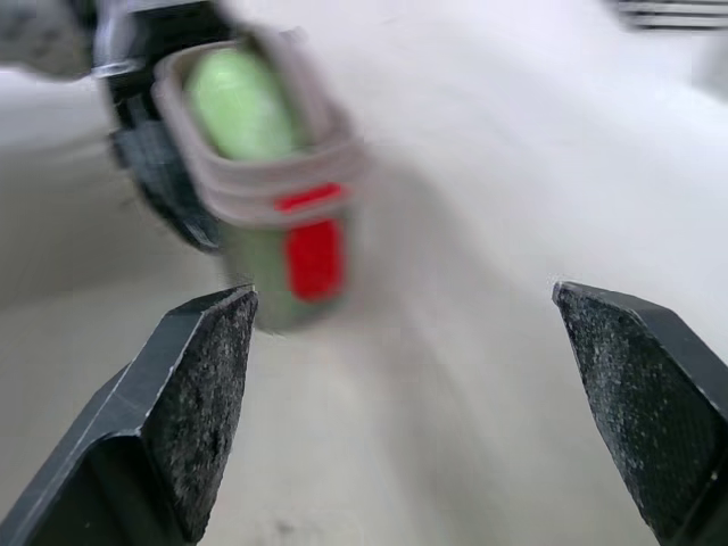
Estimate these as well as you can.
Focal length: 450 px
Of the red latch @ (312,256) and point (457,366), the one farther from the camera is point (457,366).
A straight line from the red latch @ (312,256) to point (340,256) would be 11 millimetres long.
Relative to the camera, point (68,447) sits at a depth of 54 millimetres.
